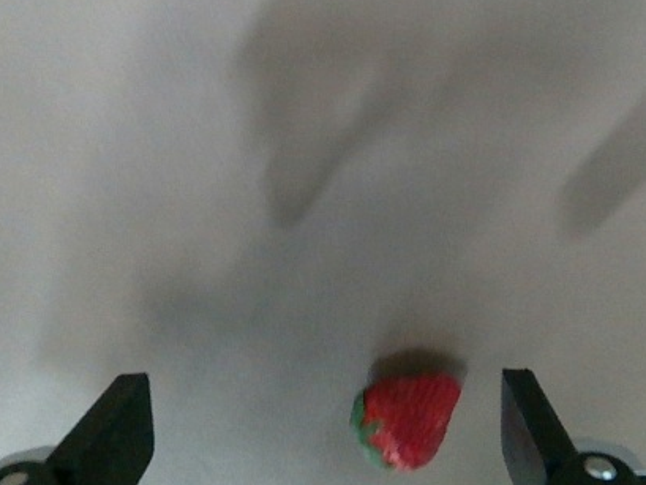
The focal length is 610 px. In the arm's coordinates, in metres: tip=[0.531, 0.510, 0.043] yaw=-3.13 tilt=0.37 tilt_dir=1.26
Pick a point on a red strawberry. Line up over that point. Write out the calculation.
Red strawberry: pixel (403, 413)
Going straight down, the gripper lands at: (346, 291)
Error right in the image ≈ 0.021 m
Error up in the image ≈ -0.035 m
Image right, in the arm's axes = (cos(yaw), sin(yaw)) = (cos(-3.13), sin(-3.13)) = (-1.000, -0.012)
Image up, in the arm's axes = (-sin(yaw), cos(yaw)) = (0.012, -1.000)
Move = error right × image right + error up × image up = 0.021 × (-1.000, -0.012) + (-0.035) × (0.012, -1.000) = (-0.021, 0.035) m
New position = tip + move = (0.531, 0.510) + (-0.021, 0.035) = (0.510, 0.545) m
Distance to move = √((-0.021)² + 0.035²) = 0.041 m
Lined up before the move (within 0.02 m)? 0.041 ≥ 0.02, so no
